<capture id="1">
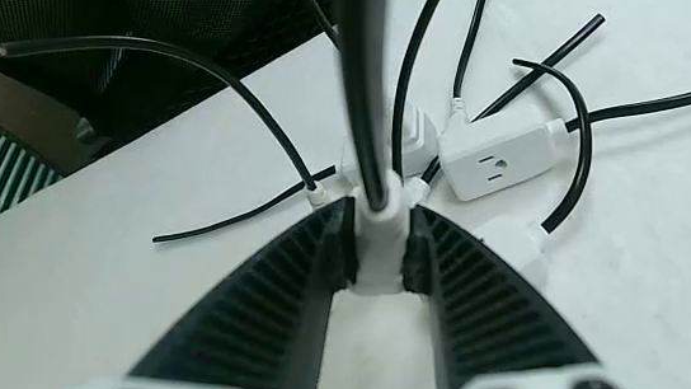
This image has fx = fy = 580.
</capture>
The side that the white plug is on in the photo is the right.
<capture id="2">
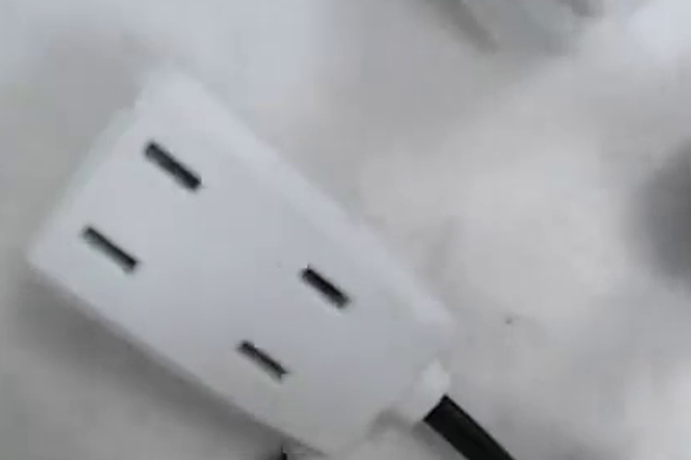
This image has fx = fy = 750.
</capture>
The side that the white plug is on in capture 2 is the left.
